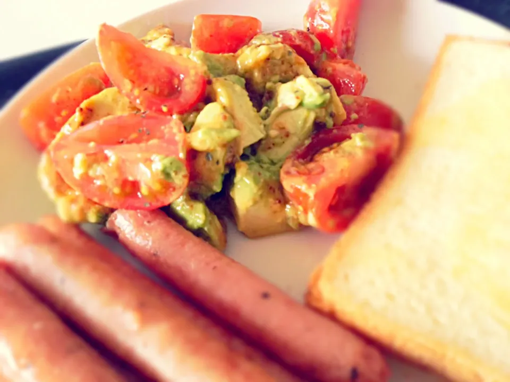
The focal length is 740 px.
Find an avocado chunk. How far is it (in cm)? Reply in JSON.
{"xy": [211, 149], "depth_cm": 20.5}
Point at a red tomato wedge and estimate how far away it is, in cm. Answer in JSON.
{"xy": [125, 161], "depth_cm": 20.5}
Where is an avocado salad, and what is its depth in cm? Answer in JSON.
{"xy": [208, 135], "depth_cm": 20.4}
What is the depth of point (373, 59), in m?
0.255
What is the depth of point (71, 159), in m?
0.207
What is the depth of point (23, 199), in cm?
22.4
